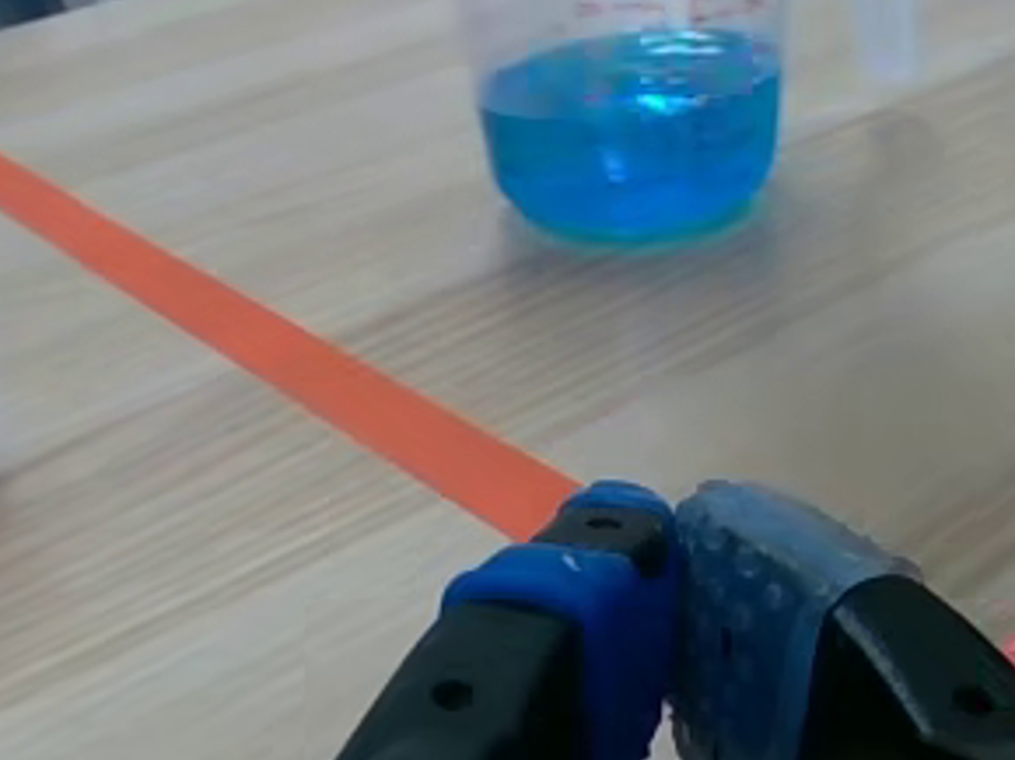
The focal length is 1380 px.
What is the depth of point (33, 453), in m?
0.291
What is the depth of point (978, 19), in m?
0.483
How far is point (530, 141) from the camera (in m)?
0.338
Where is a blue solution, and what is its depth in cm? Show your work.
Location: (624, 138)
Opposite edges: (488, 134), (775, 134)
Span in pixels = 775 − 488 = 287 px
True span ≈ 7.2 cm
Depth = focal length × true span ÷ span in pixels = 1380 × 7.2 ÷ 287 = 34.6 cm
